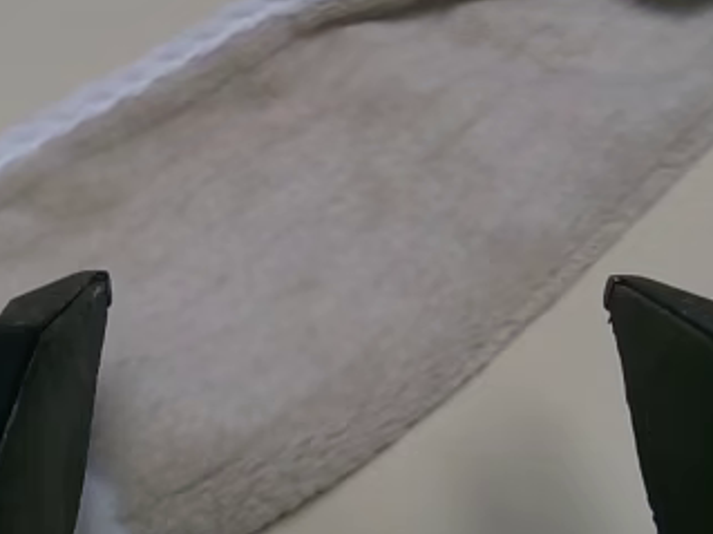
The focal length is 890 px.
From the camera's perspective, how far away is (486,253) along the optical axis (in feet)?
0.681

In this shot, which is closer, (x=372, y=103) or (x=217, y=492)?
(x=217, y=492)

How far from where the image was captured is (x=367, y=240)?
0.211 metres

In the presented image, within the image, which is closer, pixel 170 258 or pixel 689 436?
pixel 689 436

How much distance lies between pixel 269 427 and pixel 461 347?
0.044 m

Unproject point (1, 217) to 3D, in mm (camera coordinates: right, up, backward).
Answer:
(-83, 11, -199)

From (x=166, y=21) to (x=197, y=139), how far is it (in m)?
0.069

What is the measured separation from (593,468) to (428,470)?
0.031 m

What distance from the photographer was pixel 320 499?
0.171 metres

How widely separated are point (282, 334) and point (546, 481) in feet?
0.202

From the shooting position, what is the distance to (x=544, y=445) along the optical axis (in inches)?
7.01

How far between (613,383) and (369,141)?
3.40 inches

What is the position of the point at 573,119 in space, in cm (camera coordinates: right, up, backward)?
(5.5, 3.8, -23.3)

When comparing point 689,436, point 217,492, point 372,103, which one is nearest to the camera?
point 689,436

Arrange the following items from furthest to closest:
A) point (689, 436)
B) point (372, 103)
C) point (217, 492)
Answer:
point (372, 103) > point (217, 492) > point (689, 436)

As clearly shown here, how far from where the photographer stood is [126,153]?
217mm

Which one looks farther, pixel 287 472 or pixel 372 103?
pixel 372 103

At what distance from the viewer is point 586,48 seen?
249 mm

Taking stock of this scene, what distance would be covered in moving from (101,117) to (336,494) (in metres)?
0.108

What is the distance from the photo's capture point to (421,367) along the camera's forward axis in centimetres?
18.8

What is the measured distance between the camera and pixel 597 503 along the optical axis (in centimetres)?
17.1

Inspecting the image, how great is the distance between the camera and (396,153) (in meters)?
0.228

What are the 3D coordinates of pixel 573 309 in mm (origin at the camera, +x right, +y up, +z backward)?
(47, -9, -199)
